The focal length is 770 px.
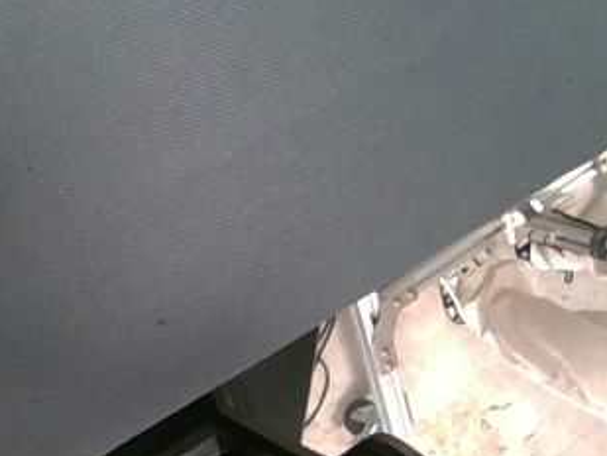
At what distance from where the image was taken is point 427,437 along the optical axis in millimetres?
1631

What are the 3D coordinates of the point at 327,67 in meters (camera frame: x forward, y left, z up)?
(0.201, -0.005, 0.041)

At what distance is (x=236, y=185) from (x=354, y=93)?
0.135ft

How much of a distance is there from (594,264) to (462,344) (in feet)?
1.111

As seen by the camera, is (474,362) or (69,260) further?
(474,362)

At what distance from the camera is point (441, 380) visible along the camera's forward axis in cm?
160.5

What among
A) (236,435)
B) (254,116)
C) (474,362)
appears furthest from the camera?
(474,362)

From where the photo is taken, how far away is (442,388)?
5.299 ft

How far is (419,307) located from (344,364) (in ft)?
0.678

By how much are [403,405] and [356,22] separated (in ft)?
4.196

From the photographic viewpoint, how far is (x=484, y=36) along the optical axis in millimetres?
229

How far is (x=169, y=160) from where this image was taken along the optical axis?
18.1cm

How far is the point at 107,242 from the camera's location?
0.577 ft

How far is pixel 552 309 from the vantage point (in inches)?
52.60

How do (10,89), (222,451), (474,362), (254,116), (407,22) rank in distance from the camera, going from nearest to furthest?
(10,89)
(254,116)
(407,22)
(222,451)
(474,362)

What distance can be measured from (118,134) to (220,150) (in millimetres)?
27

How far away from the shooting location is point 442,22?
0.219m

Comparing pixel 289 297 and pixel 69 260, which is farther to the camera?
pixel 289 297

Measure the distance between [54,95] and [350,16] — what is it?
8.0 cm

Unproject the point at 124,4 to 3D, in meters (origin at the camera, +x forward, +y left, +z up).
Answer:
(0.166, 0.039, 0.049)

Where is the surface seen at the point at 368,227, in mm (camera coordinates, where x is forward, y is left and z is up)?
(222, -18, 0)

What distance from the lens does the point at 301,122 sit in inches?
7.89

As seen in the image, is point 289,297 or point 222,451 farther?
point 222,451
